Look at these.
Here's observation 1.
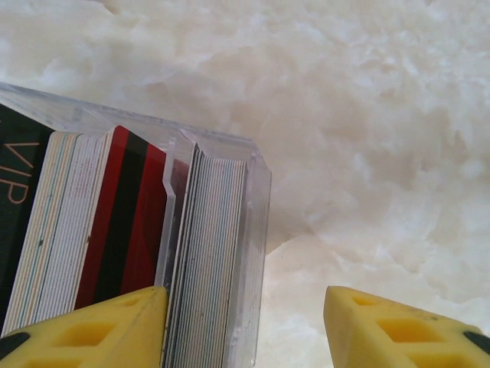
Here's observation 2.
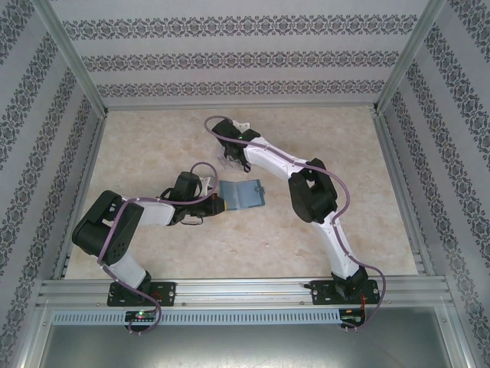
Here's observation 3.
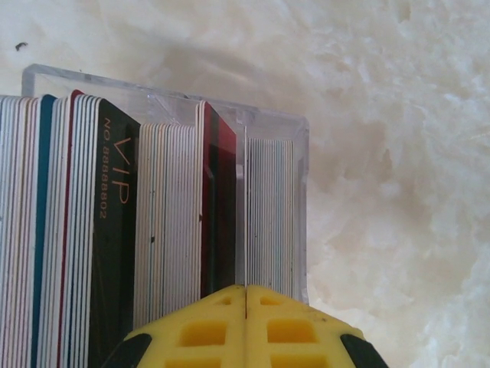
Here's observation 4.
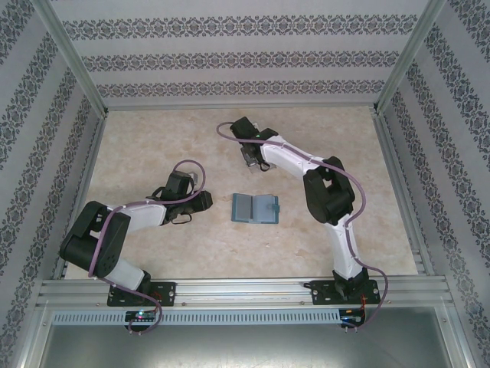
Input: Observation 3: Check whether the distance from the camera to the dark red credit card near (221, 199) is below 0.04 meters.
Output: No.
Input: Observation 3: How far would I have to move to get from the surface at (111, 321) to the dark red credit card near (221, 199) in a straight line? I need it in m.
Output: From the surface at (111, 321) to the dark red credit card near (221, 199) it is 0.045 meters.
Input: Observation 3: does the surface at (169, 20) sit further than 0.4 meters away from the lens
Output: No.
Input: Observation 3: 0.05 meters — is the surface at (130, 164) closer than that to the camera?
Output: No.
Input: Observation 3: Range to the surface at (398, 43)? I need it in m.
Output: The camera sees the surface at (398, 43) at a depth of 0.212 meters.
